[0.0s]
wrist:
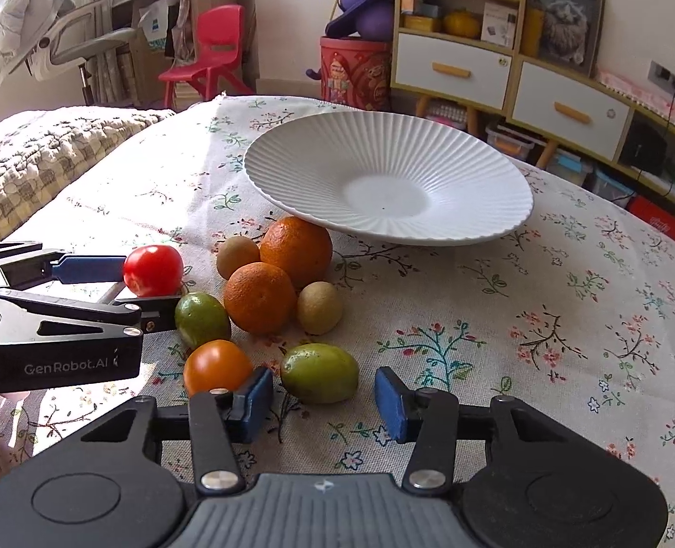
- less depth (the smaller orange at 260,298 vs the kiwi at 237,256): The smaller orange
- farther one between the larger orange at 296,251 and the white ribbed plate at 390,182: The white ribbed plate
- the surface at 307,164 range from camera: 27.1 centimetres
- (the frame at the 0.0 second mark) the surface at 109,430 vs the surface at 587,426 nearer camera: The surface at 109,430
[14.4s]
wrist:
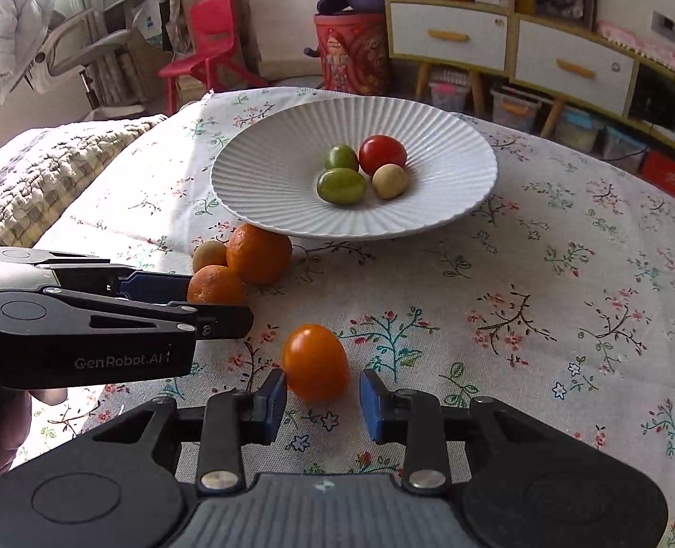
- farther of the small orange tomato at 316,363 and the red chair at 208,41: The red chair
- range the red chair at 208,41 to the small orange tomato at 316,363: 155.2 centimetres
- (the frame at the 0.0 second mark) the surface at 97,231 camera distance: 23.6 centimetres
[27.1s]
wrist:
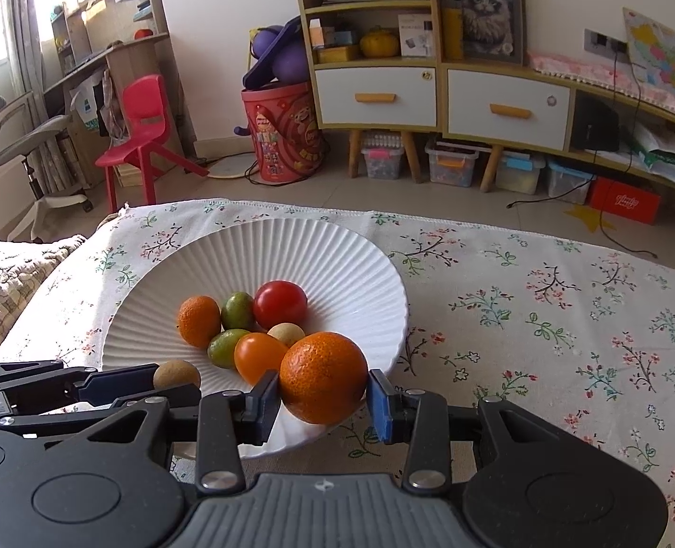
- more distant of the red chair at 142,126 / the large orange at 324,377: The red chair
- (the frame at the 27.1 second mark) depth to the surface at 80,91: 126.3 centimetres
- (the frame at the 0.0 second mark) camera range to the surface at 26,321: 8.5 centimetres
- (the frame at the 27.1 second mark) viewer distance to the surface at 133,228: 37.8 centimetres
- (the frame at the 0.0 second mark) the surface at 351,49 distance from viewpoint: 100.8 centimetres
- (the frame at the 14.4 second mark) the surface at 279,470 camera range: 14.4 centimetres
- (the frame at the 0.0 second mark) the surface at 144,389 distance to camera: 14.9 centimetres
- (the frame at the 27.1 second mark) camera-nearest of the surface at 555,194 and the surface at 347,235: The surface at 347,235
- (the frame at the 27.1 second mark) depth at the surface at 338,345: 12.8 centimetres
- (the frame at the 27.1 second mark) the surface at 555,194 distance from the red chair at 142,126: 156.7 centimetres
